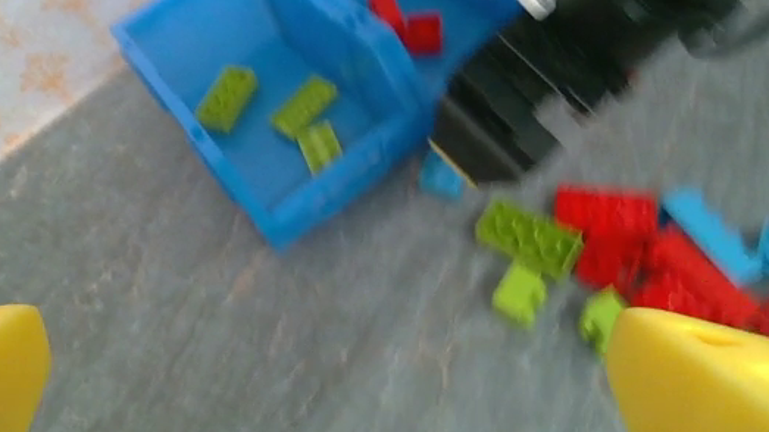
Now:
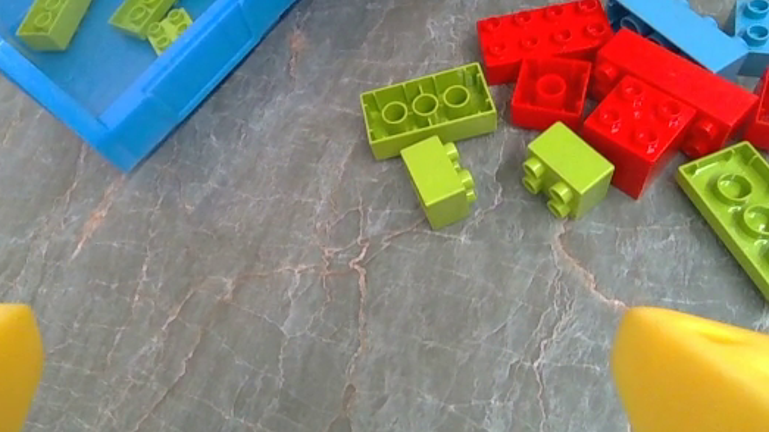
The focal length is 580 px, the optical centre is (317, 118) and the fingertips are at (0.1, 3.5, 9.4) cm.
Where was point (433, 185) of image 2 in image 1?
[520, 310]
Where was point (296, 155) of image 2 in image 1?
[405, 263]
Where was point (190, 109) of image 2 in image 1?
[332, 215]
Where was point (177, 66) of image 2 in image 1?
[331, 186]
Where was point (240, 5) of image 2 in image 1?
[383, 145]
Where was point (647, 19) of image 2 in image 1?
[686, 229]
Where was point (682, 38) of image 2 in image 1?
[711, 250]
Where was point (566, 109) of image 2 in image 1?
[617, 279]
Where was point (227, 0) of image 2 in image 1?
[373, 138]
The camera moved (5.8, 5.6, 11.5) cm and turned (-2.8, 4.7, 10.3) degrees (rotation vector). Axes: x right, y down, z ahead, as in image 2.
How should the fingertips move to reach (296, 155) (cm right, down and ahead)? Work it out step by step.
In image 1: (405, 263)
Lens distortion: small
Corrected for the turn = (405, 263) rotated by (2.8, -4.7, -10.3) degrees = (378, 219)
Shift in x = 378 − 296 = 82 px
Pixels from centre = 378 − 317 = 61 px
Depth = (focal length × move right − pixels from centre × move ahead) / shift = (580 × 5.8 − 61 × 11.5) / 82 = (3364 − 701.5) / 82 = 2662.5 / 82 = 32.5 cm
Right of the camera = (x − centre x) × depth / focal length = (296 − 317) × 32.5 / 580 = -1.2 cm
Down from the camera = (y − centre y) × depth / focal length = (155 − 118) × 32.5 / 580 = 2.1 cm
From the fingertips = (right, down, depth) − fingertips = (-1.2, 2.1, 32.5) − (0.1, 3.5, 9.4) = (-1.3, -1.4, 23.1) cm
Would closing now pinch that exact spot? no
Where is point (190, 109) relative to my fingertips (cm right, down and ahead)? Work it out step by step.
In image 1: (332, 215)
Lens distortion: small
Corrected for the turn = (332, 215) rotated by (2.8, -4.7, -10.3) degrees = (299, 186)
Shift in x = 299 − 190 = 109 px
Pixels from centre = 299 − 317 = -18 px
Depth = (focal length × move right − pixels from centre × move ahead) / shift = (580 × 5.8 − (-18) × 11.5) / 109 = (3364 − (-207)) / 109 = 3571 / 109 = 32.8 cm
Right of the camera = (x − centre x) × depth / focal length = (190 − 317) × 32.8 / 580 = -7.2 cm
Down from the camera = (y − centre y) × depth / focal length = (109 − 118) × 32.8 / 580 = -0.5 cm
From the fingertips = (right, down, depth) − fingertips = (-7.2, -0.5, 32.8) − (0.1, 3.5, 9.4) = (-7.3, -4.0, 23.4) cm
Would closing now pinch that exact spot? no
